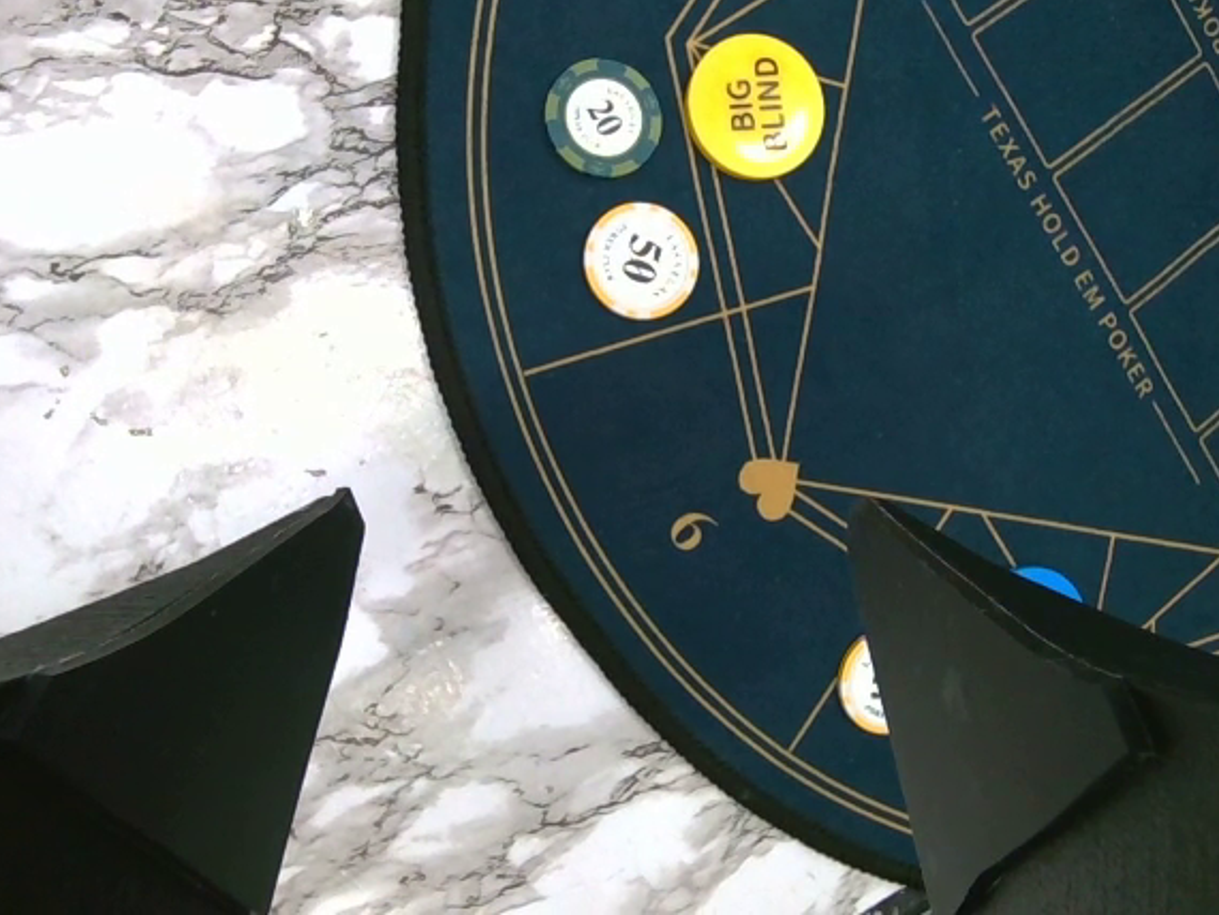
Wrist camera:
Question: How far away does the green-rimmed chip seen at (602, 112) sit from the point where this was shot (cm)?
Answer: 28.4 cm

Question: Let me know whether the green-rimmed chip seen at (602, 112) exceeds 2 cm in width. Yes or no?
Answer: yes

